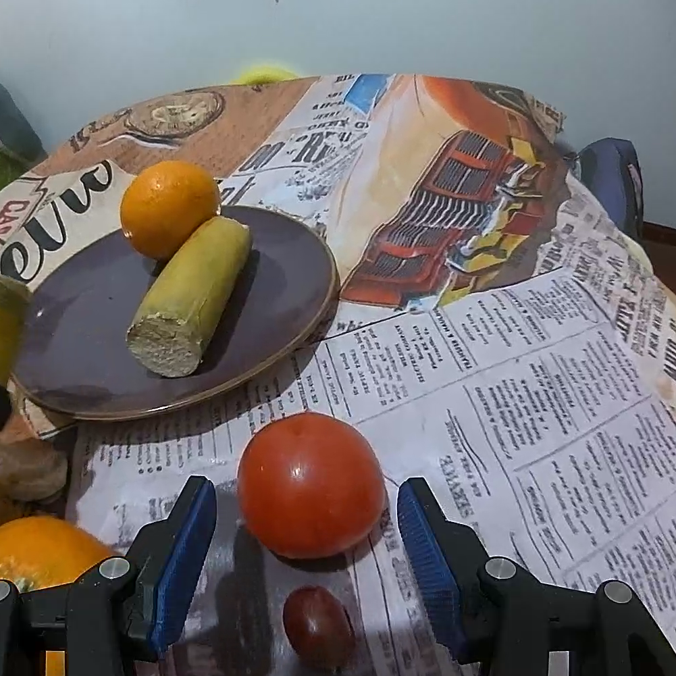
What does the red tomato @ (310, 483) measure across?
4.6 centimetres.
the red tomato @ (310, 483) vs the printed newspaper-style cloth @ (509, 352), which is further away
The printed newspaper-style cloth.
